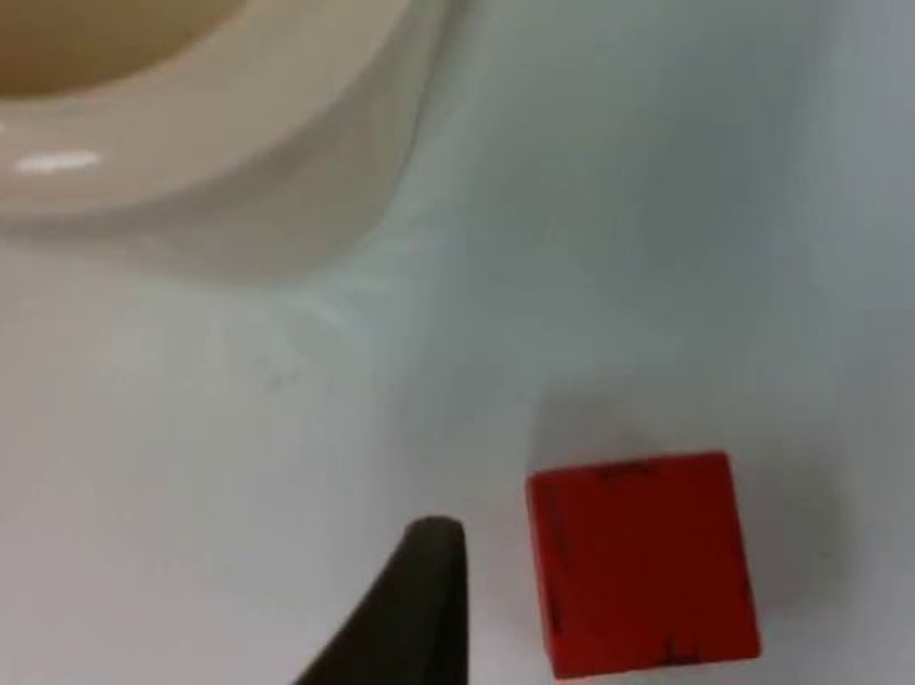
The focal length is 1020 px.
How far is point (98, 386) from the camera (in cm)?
29.3
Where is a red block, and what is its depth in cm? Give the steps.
Position in the image: (642, 576)
Edge pixels: (538, 578), (743, 553)
Size in the image = sqrt((743 - 538)^2 + (578 - 553)^2) = 207 px
True size: about 4.8 cm
Distance from the camera = focal length * true size / size in the image = 1020 * 4.8 / 207 = 23.7 cm
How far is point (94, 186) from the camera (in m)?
0.170
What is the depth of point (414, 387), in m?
0.294
